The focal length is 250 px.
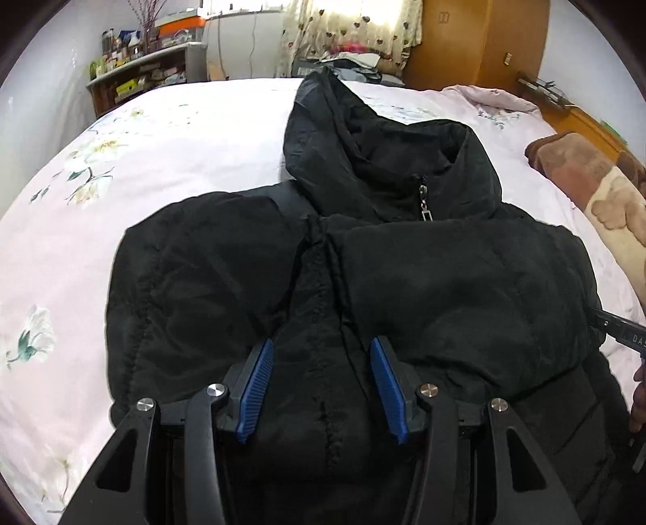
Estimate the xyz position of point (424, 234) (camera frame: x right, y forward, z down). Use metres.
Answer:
(0.065, 0.140, -0.026)

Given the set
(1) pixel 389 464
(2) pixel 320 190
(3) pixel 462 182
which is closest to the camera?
(1) pixel 389 464

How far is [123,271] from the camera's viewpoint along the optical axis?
11.3 centimetres

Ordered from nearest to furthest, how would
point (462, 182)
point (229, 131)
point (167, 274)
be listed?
1. point (167, 274)
2. point (462, 182)
3. point (229, 131)

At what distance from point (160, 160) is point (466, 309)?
37.3cm

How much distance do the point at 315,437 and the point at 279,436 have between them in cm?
1.5

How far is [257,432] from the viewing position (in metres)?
0.08

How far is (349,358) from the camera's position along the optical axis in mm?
105

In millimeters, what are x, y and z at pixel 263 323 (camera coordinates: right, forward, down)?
(-25, 110, 21)

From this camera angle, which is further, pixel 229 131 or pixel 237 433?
pixel 229 131

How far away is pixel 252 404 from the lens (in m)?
0.08

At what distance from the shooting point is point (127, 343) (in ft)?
0.31

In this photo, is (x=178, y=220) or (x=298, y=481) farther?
(x=178, y=220)

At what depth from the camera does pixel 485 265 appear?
12.9cm

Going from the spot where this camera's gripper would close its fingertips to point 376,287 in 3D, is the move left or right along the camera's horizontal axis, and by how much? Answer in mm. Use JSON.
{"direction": "right", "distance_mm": 29}

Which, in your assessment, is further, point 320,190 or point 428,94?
point 428,94

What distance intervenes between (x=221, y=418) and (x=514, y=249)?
0.19 m

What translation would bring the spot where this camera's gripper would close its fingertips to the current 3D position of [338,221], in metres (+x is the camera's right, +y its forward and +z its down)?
(0.013, 0.018, -0.069)

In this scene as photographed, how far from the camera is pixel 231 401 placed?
0.231 ft

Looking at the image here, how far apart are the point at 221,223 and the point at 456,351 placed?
13.9 centimetres

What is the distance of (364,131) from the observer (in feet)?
0.78

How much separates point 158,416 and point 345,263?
0.361ft

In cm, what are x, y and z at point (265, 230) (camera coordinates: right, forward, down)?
(-2.7, 12.8, -2.5)

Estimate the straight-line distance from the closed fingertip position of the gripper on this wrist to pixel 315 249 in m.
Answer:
0.05

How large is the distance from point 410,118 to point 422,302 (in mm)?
564

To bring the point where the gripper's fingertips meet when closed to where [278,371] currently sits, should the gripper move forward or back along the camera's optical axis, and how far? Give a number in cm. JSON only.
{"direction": "back", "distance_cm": 3.1}

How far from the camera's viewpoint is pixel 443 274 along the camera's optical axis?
12.6 cm
